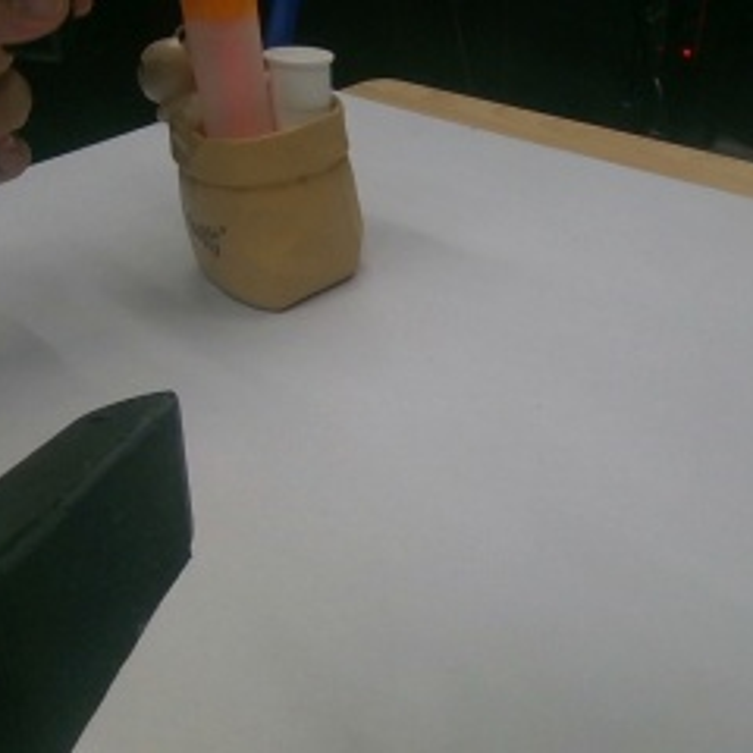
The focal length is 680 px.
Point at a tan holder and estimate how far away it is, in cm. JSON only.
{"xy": [271, 202], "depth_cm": 27.1}
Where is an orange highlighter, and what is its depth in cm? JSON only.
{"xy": [224, 39], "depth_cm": 24.6}
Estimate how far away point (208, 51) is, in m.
0.25
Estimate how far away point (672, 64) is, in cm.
187.8
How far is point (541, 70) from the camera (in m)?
1.50
